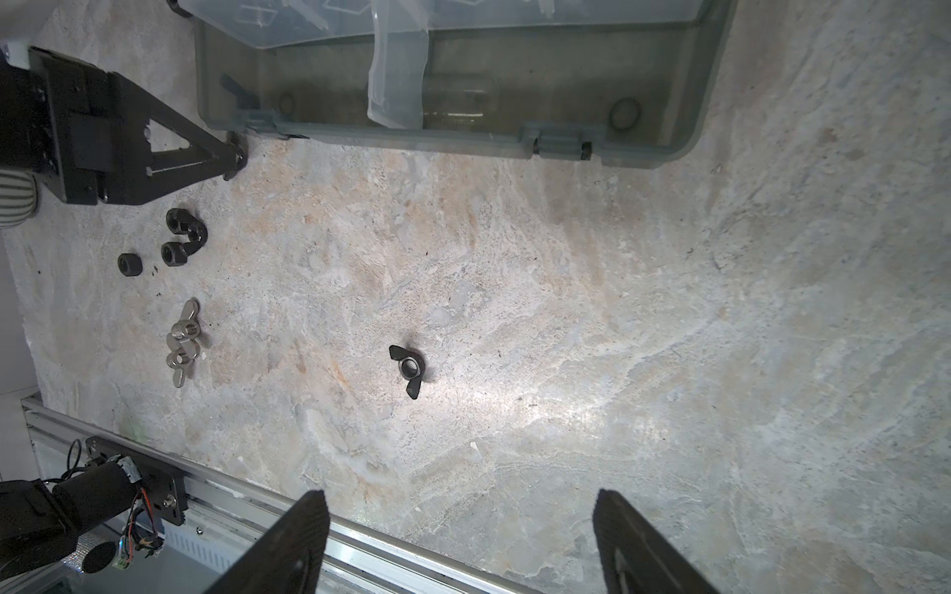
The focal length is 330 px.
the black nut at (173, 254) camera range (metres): 0.32
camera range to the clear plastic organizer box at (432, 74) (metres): 0.21
